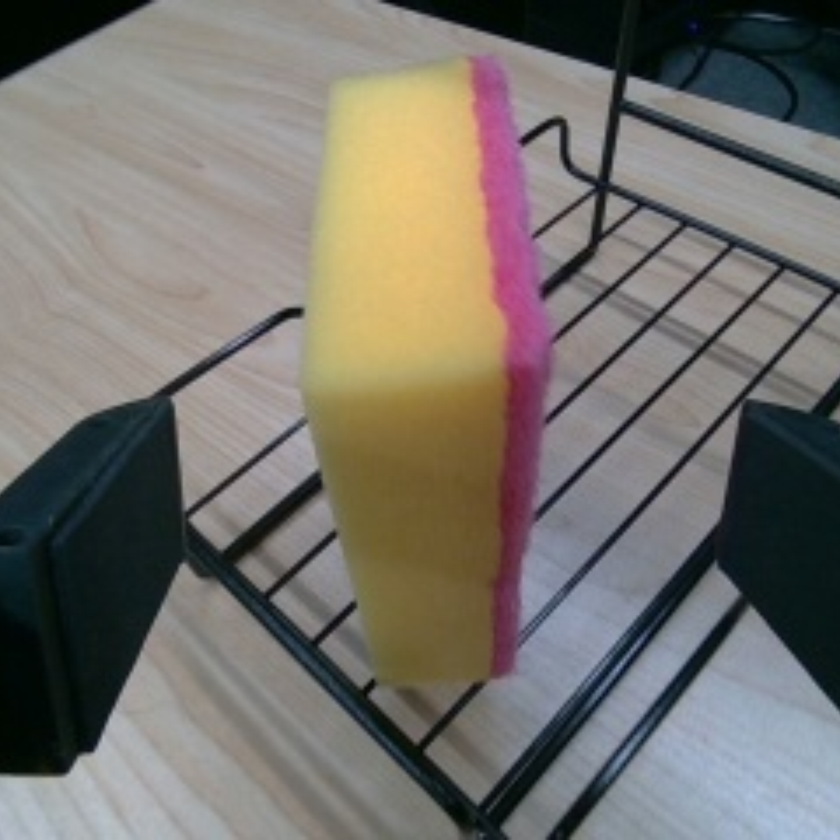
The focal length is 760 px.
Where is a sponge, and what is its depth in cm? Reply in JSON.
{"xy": [425, 369], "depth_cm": 8.8}
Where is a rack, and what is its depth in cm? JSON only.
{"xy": [705, 323], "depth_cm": 27.6}
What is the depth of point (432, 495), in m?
0.10
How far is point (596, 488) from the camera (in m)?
0.24
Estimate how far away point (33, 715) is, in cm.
6.9
